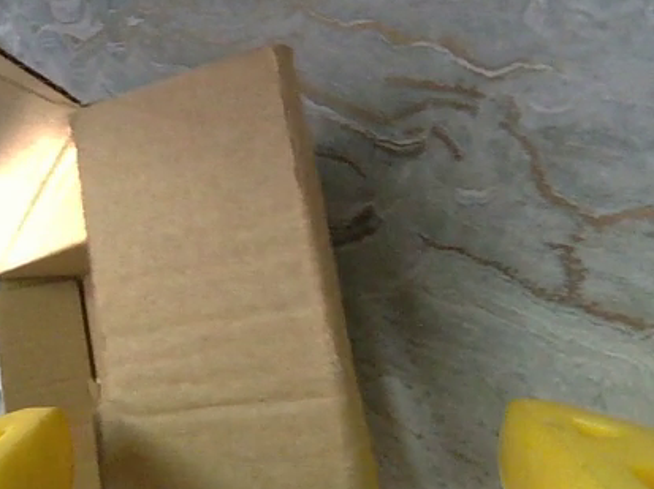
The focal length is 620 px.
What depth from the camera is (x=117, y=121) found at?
3.85 inches

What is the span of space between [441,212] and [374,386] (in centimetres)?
4.8

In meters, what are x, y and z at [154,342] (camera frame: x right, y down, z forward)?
(-0.027, 0.015, 0.094)

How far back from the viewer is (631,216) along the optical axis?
0.09 metres

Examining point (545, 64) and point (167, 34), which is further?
point (167, 34)

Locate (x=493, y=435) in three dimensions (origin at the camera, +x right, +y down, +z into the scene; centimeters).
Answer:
(3.1, 3.6, 12.2)

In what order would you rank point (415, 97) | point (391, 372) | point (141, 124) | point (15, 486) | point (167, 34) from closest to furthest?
point (15, 486) < point (141, 124) < point (415, 97) < point (391, 372) < point (167, 34)

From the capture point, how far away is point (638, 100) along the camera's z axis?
0.289 ft

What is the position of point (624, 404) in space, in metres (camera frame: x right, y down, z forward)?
(0.046, 0.024, 0.100)

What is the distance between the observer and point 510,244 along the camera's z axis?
0.11 metres

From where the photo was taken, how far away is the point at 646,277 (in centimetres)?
9.3

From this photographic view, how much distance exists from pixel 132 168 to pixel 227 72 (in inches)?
0.86

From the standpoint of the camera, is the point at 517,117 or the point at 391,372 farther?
the point at 391,372

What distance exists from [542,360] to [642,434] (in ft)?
0.09

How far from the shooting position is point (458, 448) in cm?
12.9

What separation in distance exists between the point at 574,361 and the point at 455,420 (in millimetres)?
32

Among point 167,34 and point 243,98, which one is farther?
point 167,34

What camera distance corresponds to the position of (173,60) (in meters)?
0.18

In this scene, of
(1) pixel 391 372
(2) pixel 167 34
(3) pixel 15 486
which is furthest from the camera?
(2) pixel 167 34

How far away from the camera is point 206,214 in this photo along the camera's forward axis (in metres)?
0.09

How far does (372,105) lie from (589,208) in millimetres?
48

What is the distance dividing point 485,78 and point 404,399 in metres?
0.07

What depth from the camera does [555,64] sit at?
9.5cm
